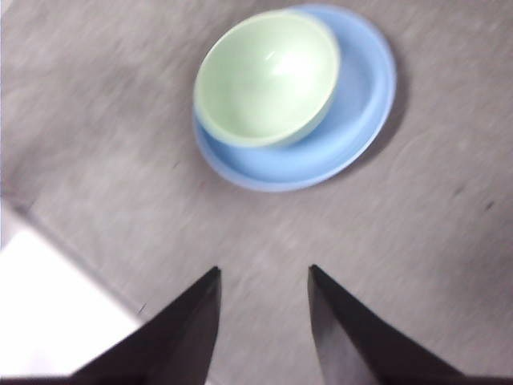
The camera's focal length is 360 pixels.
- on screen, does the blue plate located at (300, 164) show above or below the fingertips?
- above
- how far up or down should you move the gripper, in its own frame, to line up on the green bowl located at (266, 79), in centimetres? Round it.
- up 4 cm
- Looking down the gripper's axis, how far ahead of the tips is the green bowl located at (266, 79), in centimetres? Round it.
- 30 cm
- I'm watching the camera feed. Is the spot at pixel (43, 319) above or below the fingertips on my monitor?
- below
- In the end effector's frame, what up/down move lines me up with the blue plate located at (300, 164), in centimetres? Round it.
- down 3 cm
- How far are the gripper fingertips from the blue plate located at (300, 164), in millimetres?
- 236 mm
